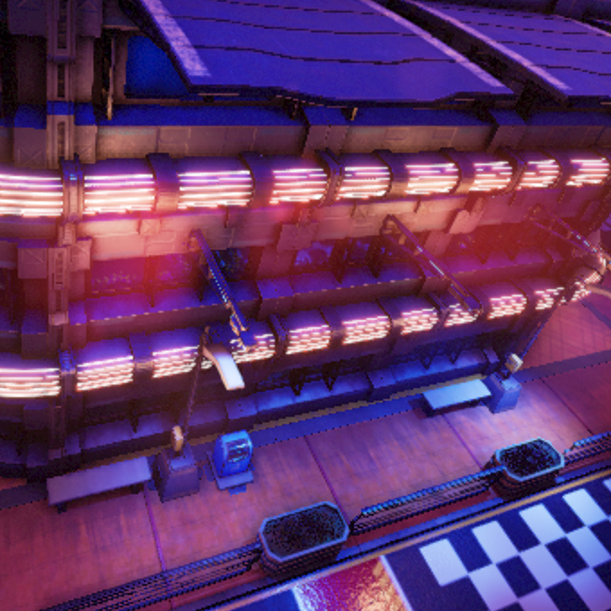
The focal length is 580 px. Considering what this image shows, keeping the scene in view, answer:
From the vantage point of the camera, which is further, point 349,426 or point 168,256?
point 349,426

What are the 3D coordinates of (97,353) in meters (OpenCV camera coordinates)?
(-4.59, 0.99, 12.51)

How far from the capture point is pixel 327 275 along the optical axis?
15.3 meters

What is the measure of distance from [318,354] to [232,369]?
19.4ft

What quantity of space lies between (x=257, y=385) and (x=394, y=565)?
579 cm

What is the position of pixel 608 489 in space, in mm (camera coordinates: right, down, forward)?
(9297, 5492, 20384)

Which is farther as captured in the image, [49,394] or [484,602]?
[484,602]

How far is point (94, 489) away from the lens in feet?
47.8

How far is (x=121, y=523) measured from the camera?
15.0m

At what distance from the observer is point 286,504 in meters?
16.6

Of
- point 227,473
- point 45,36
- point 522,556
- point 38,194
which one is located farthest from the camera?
point 522,556

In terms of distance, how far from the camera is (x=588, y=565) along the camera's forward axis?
18.2 meters

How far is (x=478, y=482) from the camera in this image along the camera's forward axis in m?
18.9

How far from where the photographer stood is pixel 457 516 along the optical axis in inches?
704

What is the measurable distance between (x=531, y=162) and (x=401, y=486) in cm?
981

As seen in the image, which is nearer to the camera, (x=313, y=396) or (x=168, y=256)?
(x=168, y=256)

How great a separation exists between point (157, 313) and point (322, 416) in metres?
7.87

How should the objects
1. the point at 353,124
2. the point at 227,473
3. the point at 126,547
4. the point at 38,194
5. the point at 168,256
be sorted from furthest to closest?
the point at 227,473 → the point at 126,547 → the point at 168,256 → the point at 353,124 → the point at 38,194

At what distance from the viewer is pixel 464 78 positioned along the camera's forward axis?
682 centimetres

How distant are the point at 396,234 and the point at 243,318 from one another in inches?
280

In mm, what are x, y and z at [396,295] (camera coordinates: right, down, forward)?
(2442, -396, 16583)

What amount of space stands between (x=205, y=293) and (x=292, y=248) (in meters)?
2.35

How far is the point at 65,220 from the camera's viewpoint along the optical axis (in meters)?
9.15
